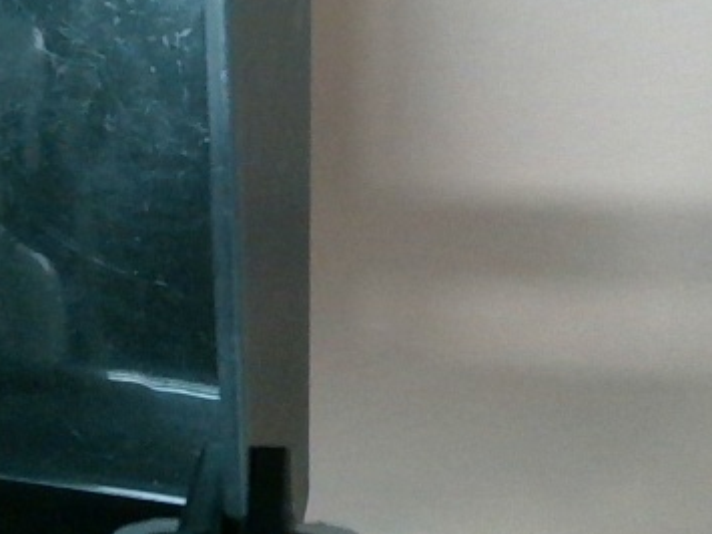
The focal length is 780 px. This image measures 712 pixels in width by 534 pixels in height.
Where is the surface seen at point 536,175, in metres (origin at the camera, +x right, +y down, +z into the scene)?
(0.065, -0.034, 0.286)

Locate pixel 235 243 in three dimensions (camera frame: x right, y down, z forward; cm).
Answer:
(-2.0, -0.4, 12.8)

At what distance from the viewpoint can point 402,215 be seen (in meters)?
0.293

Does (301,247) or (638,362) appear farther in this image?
(638,362)

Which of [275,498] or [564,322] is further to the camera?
[564,322]

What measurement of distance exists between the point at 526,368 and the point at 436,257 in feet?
0.180

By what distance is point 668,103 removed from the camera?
0.276 metres

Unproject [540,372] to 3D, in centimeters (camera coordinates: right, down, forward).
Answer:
(7.0, 4.0, 30.4)

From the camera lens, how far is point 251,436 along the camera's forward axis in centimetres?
14.4

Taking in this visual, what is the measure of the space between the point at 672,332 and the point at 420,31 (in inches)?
5.68

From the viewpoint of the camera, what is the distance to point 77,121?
22.4 centimetres

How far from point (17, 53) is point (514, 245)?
0.183 meters

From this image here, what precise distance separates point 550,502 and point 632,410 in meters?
0.049

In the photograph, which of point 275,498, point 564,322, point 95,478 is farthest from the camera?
point 564,322

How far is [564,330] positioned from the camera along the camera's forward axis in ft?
0.980

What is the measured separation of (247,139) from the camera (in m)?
0.129

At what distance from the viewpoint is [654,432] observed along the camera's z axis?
305 millimetres

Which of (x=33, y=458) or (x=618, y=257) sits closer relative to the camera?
(x=33, y=458)

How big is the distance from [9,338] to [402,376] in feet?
0.477

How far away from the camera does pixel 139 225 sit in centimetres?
23.2

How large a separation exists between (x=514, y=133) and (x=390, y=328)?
87 millimetres

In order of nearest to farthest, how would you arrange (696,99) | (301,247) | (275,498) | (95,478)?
(275,498), (301,247), (95,478), (696,99)

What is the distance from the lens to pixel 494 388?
0.307m
